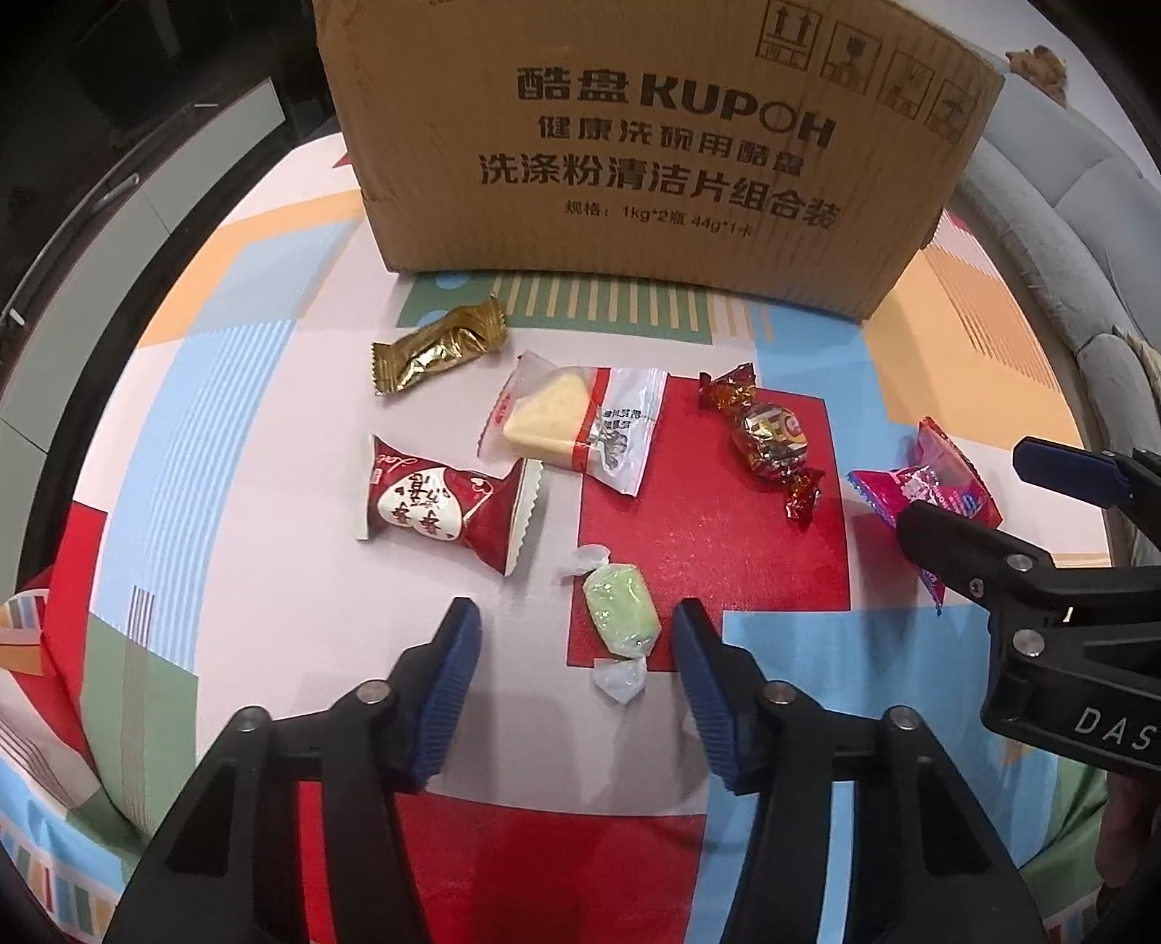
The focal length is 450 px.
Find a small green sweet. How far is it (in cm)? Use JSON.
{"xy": [618, 597], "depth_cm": 12.2}
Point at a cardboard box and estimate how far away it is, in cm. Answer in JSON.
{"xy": [776, 149], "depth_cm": 10.5}
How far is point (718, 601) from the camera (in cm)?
13.2
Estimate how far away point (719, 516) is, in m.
0.14
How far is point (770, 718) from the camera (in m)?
0.07
